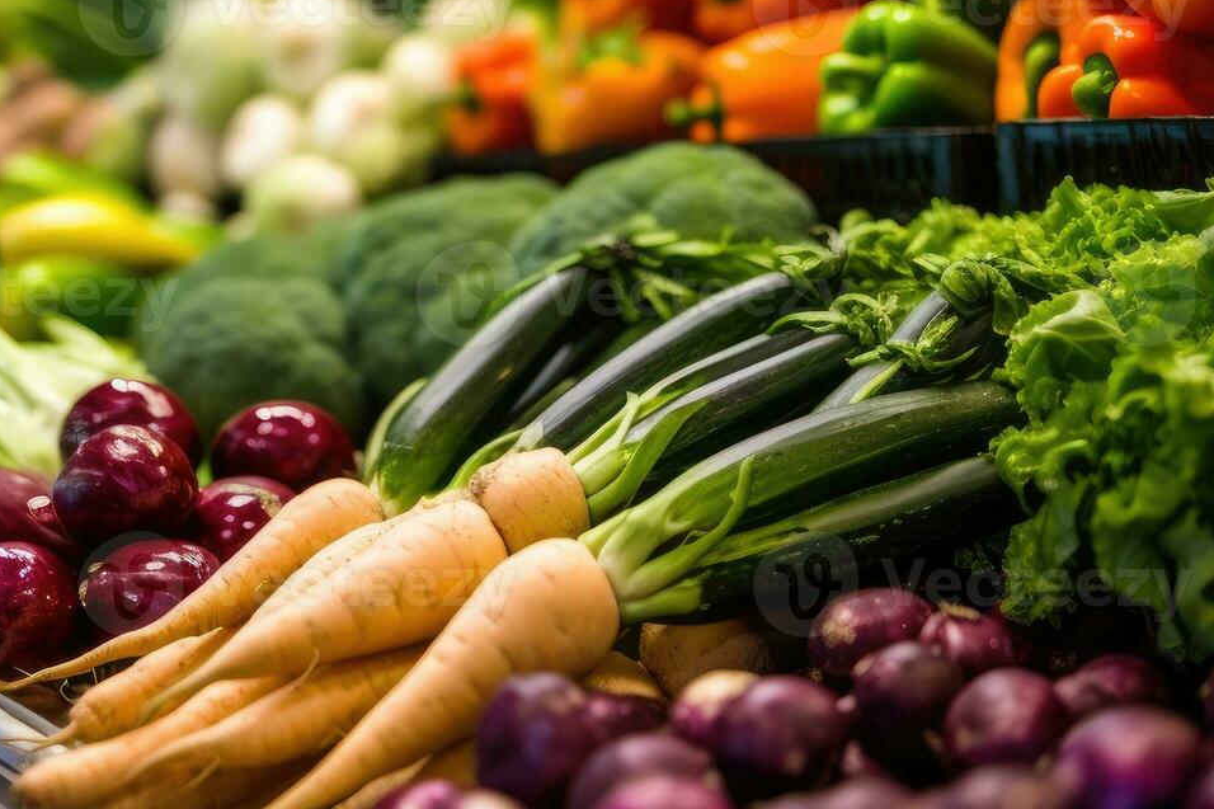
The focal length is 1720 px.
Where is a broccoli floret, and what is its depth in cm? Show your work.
Pixel: (669, 201)
Edges: (512, 239), (798, 188)
Span in the image = sqrt((798 - 512)**2 + (239 - 188)**2) = 291 px
True span ~ 14.1 cm
Distance from the camera = focal length * true span / span in the image = 1720 * 14.1 / 291 = 83.3 cm
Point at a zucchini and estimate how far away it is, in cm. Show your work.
Pixel: (798, 475)
Edges: (594, 550), (1007, 390)
Span in the image = sqrt((1007 - 594)**2 + (550 - 390)**2) = 443 px
True span ~ 14.9 cm
Distance from the camera = focal length * true span / span in the image = 1720 * 14.9 / 443 = 57.9 cm
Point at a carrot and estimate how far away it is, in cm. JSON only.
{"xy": [462, 675], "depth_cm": 53.4}
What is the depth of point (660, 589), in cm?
56.7
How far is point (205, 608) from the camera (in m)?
0.598
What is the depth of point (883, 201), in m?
0.816
